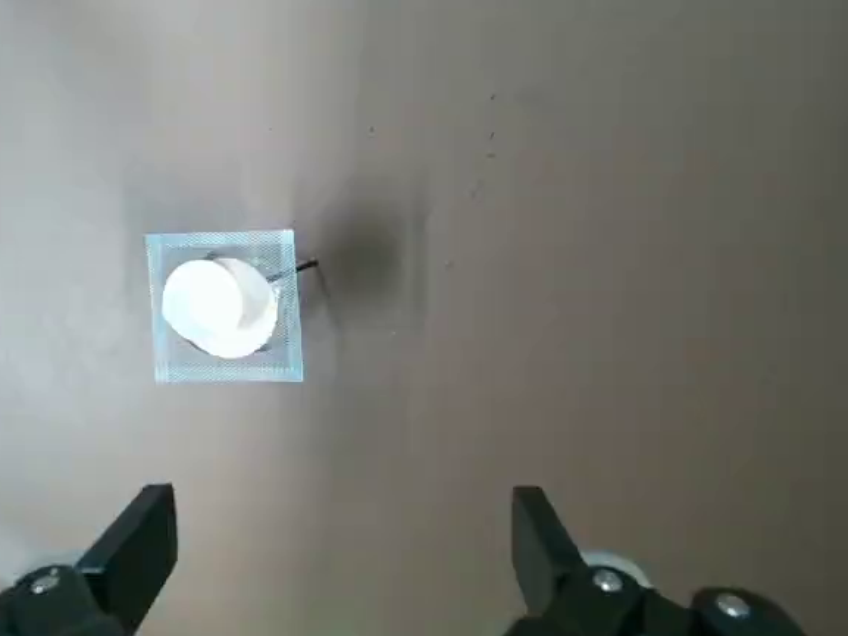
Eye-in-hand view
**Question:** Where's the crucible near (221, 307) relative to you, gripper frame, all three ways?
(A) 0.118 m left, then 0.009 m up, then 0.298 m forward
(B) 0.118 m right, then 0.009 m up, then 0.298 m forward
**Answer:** A

